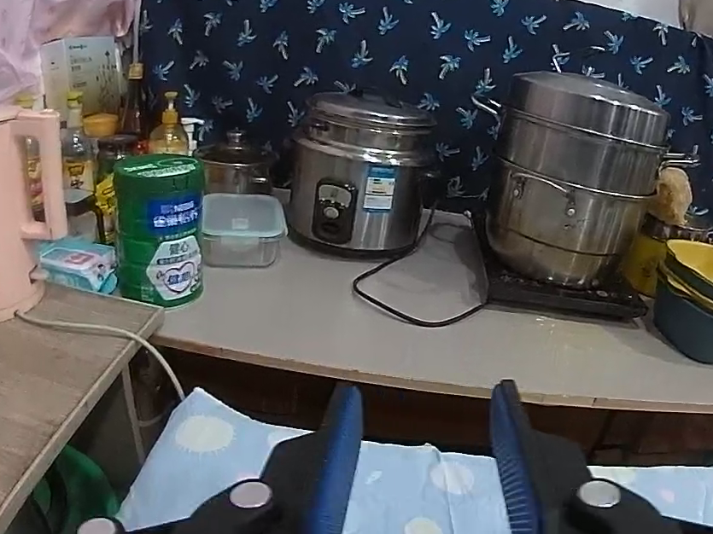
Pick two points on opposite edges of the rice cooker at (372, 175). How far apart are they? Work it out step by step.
True size ≈ 24.5 cm
Edge pixels: (293, 169), (433, 180)
Size in pixels = √((433 − 293)² + (180 − 169)²) = 140 px
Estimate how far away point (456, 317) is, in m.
0.763
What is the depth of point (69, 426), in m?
0.388
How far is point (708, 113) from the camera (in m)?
1.011
